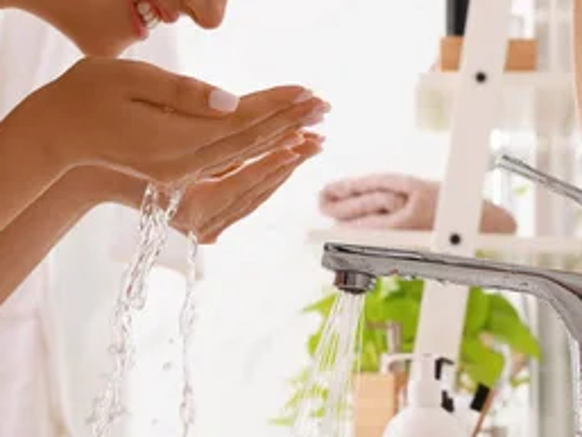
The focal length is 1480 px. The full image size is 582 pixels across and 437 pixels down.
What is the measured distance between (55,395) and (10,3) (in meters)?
1.17

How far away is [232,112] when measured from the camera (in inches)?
33.9

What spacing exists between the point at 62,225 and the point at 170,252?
98 cm

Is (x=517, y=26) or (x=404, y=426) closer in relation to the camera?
(x=404, y=426)

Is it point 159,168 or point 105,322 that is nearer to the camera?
point 159,168

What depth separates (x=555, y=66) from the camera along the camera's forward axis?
2.46m

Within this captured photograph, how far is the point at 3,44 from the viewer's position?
2298 mm

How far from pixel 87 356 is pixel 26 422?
215 mm

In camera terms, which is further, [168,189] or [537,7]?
[537,7]

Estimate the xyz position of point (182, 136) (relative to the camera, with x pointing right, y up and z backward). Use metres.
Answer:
(-0.06, 0.05, -0.86)

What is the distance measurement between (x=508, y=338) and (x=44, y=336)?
2.39 ft

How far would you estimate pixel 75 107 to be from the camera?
35.2 inches

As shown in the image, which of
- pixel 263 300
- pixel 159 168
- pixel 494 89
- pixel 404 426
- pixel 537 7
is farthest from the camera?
pixel 263 300

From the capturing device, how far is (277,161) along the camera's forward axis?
3.46ft

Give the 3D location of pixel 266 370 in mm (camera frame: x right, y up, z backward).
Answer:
(-57, -354, -3492)

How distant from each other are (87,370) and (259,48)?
4.28 ft

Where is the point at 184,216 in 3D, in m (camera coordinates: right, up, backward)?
(-0.08, 0.00, -1.11)

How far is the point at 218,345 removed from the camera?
3.49 metres

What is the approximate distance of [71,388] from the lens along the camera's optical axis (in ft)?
7.73

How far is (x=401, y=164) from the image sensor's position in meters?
3.52

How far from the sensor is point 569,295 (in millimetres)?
805

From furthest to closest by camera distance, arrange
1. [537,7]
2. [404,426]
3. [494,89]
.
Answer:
[537,7], [494,89], [404,426]

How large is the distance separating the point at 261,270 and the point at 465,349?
1.17 metres
